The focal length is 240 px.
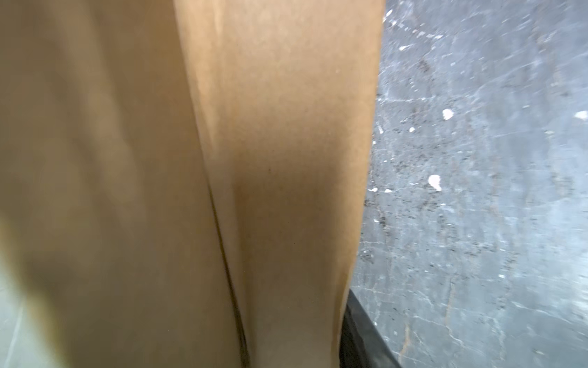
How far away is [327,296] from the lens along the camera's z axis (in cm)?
6.5

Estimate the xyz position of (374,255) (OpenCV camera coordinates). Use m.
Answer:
(0.080, 0.066, 0.239)

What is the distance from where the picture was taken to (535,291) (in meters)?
0.176

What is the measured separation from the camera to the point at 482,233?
18.8 centimetres

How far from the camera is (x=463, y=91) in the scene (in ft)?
0.591

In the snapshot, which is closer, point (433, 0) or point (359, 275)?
point (433, 0)

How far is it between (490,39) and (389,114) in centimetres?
8.1

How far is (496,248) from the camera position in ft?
0.605

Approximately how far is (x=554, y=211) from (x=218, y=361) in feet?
0.725

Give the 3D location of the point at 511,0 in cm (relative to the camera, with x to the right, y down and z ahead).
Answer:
(15.0, -11.8, 15.8)

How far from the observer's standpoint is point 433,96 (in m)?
0.191

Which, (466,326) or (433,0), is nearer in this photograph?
(433,0)

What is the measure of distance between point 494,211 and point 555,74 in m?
0.093

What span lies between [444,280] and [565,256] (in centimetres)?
7.6

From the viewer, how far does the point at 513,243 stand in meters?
0.178

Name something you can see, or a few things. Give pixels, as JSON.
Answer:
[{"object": "box", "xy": [282, 115]}]

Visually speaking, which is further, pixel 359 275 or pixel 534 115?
pixel 359 275

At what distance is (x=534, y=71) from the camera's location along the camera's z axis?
157 millimetres
